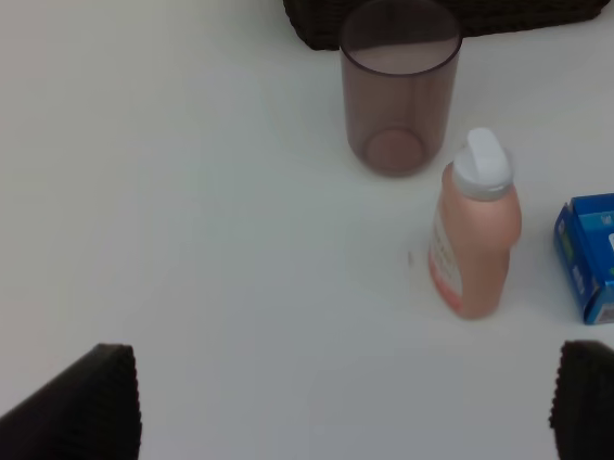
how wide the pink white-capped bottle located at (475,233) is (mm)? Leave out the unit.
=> 46
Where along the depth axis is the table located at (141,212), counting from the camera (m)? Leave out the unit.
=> 0.438
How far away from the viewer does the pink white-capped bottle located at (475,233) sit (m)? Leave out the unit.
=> 0.319
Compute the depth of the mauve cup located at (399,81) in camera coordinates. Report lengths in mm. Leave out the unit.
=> 363
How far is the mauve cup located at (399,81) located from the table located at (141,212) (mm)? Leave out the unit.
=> 193
